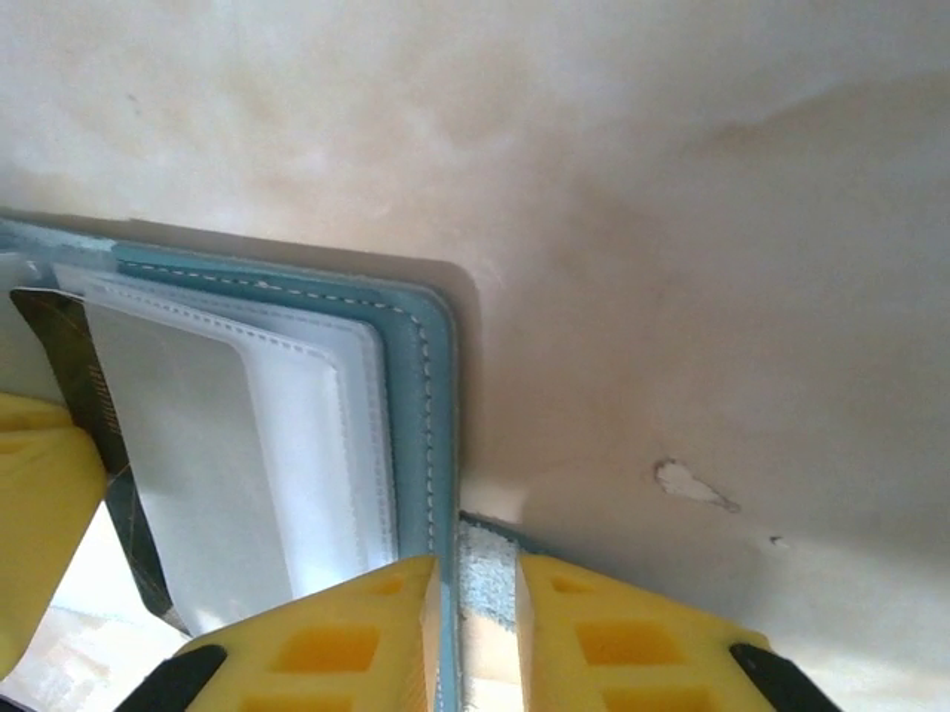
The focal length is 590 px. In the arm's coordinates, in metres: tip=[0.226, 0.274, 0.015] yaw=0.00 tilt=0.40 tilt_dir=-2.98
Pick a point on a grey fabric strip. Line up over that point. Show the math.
Grey fabric strip: pixel (489, 554)
Spot straight below the gripper: (491, 557)
Gap right in the picture ≈ -0.001 m
Gap up in the picture ≈ 0.000 m
Picture right, in the arm's axes = (cos(yaw), sin(yaw)) = (cos(0.00), sin(0.00)) = (1.000, 0.000)
Picture up, in the arm's axes = (-sin(yaw), cos(yaw)) = (0.000, 1.000)
Move = gap right × picture right + gap up × picture up = -0.001 × (1.000, 0.000) + 0.000 × (0.000, 1.000) = (-0.001, 0.000) m
New position = tip + move = (0.226, 0.274) + (-0.001, 0.000) = (0.225, 0.274) m
Length of the move = √((-0.001)² + 0.000²) = 0.001 m
Lined up before moving (within 0.02 m)? 0.001 < 0.02, so yes
